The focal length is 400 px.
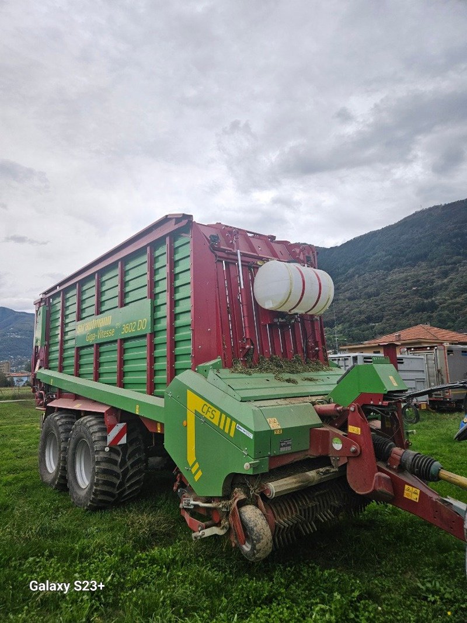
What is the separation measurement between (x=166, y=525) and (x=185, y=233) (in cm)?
294

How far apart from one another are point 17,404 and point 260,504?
813 inches

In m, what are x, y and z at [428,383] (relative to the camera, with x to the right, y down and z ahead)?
(7.20, 2.68, 14.83)

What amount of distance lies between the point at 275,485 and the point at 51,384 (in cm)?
534

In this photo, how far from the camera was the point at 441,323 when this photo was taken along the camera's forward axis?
119ft

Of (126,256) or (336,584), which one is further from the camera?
(126,256)

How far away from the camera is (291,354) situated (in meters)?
4.56

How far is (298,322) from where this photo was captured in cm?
473

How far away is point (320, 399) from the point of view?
143 inches

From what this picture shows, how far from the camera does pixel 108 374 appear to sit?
5.38 meters

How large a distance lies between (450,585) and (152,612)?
6.91 ft

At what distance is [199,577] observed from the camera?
9.91 ft

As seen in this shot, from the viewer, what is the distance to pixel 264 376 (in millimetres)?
3832

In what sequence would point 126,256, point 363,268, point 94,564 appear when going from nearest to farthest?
1. point 94,564
2. point 126,256
3. point 363,268

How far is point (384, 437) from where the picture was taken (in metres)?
3.29

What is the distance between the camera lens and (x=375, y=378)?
117 inches

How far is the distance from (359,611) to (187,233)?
342 cm

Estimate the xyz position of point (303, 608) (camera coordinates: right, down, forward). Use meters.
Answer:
(0.46, 1.95, 2.63)

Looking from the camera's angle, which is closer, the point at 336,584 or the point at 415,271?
the point at 336,584

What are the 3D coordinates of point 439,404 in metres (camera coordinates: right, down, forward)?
(7.25, 3.29, 14.12)

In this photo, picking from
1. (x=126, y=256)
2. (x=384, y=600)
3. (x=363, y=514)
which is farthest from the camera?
(x=126, y=256)

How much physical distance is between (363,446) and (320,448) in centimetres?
34

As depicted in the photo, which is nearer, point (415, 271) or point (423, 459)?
point (423, 459)
